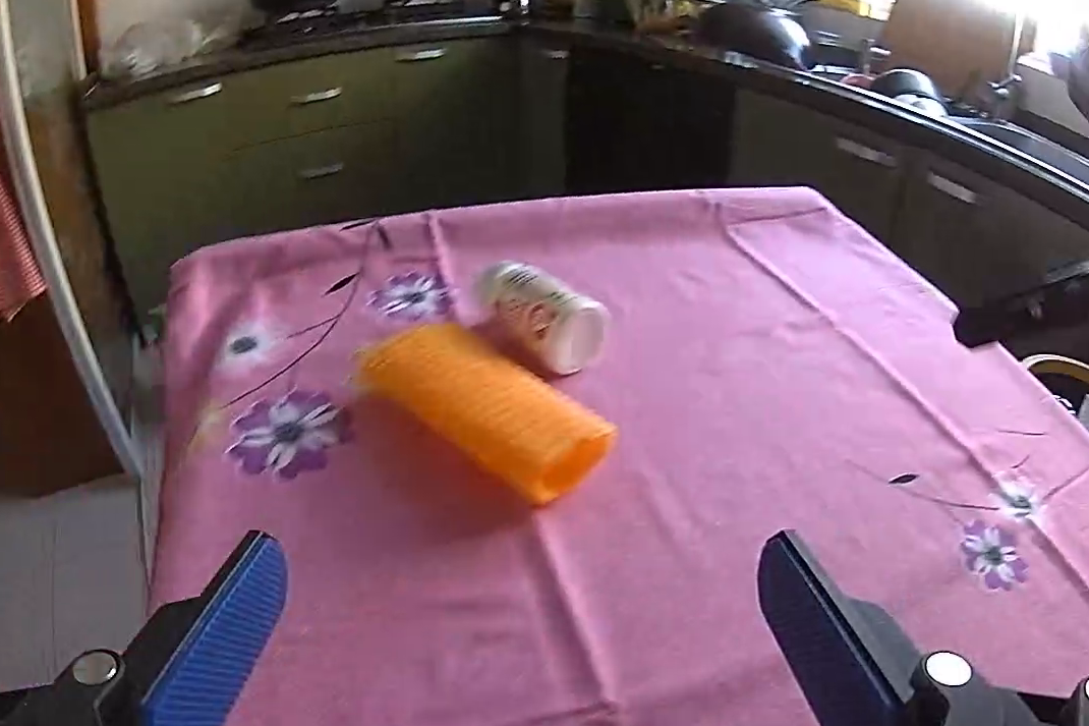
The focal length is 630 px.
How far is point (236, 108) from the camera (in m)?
1.42
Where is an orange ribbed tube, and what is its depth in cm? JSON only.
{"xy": [489, 425], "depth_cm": 29.2}
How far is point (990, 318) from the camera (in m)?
0.19
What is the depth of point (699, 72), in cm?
113.4
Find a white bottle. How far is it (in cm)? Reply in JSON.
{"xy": [547, 315], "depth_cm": 35.4}
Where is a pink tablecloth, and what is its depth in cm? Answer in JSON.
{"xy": [626, 672], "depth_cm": 22.0}
